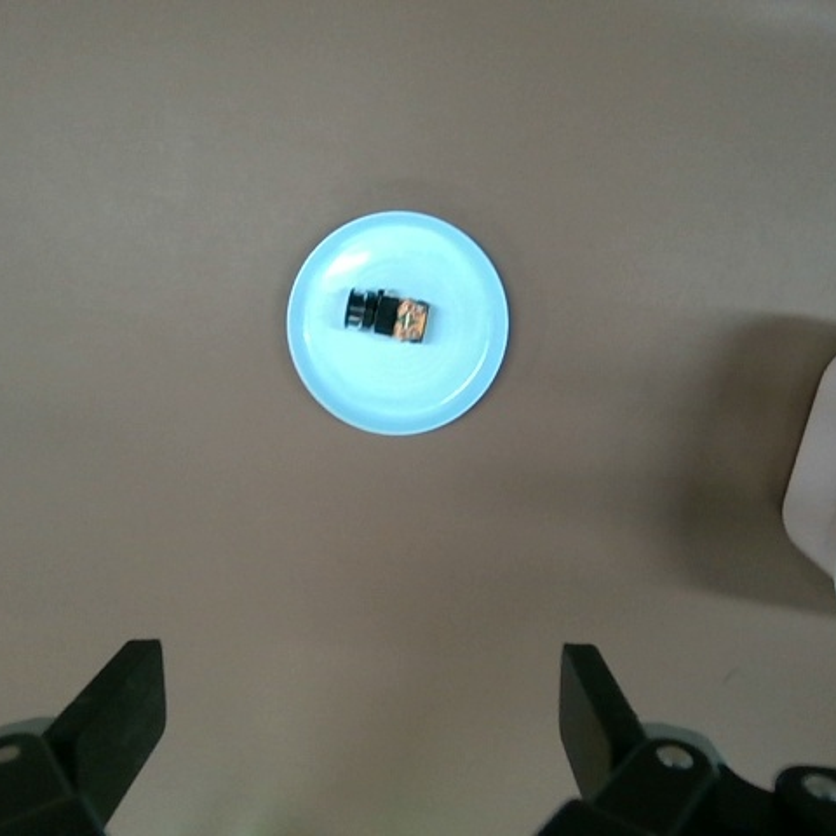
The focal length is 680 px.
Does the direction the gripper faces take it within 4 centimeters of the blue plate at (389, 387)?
Nope.
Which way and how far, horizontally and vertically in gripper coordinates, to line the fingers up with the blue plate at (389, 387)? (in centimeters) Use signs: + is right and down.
-0.4, -5.8
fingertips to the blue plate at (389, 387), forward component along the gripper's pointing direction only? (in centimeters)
43.4
